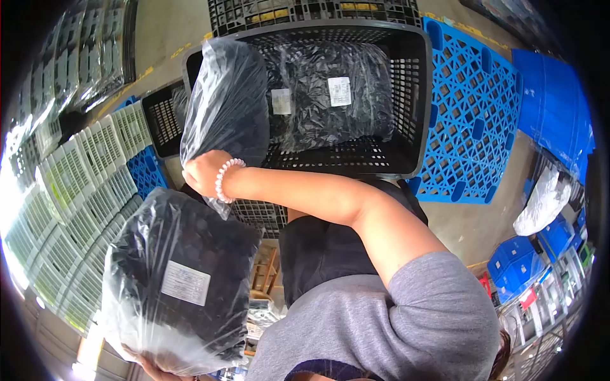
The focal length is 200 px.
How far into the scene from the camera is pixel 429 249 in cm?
18.4

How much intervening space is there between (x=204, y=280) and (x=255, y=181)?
19.6 centimetres

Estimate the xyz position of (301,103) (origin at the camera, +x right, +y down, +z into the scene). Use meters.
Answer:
(0.002, -0.258, 0.487)

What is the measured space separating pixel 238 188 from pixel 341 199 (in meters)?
0.15

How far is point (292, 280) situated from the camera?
1.520 feet

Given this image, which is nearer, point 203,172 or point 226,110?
point 203,172

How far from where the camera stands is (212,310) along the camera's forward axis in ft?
0.92

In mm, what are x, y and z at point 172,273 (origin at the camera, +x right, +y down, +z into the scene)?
(-213, 124, 257)

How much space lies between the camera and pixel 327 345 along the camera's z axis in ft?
0.52

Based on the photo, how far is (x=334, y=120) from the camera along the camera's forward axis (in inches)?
20.15

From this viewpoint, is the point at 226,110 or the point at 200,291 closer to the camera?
the point at 200,291

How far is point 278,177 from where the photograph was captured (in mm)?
279

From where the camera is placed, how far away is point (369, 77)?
17.37 inches

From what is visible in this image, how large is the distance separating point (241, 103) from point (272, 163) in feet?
0.69

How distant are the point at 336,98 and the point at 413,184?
0.99m

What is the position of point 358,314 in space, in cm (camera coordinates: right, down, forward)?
(6.0, 12.0, 17.2)

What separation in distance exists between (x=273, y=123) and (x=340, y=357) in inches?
23.18

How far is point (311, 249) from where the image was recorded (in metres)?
0.48

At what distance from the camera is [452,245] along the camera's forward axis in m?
1.65

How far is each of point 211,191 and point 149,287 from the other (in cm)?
19.6
